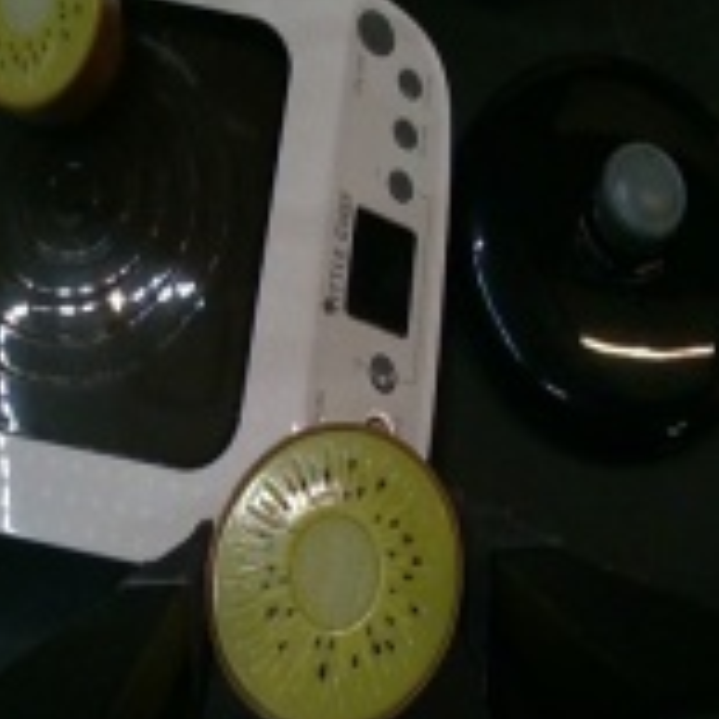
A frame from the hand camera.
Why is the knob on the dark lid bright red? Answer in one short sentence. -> The knob on the dark lid is actually grey, not red.
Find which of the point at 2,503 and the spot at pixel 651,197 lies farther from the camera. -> The spot at pixel 651,197.
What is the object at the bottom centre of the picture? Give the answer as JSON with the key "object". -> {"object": "kiwi slice, probably a toy"}
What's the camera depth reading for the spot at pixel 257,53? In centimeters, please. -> 22cm.
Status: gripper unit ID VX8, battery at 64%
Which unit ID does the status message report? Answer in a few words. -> Unit ID VX8
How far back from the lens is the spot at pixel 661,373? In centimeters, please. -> 22cm.
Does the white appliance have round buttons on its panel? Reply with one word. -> Yes
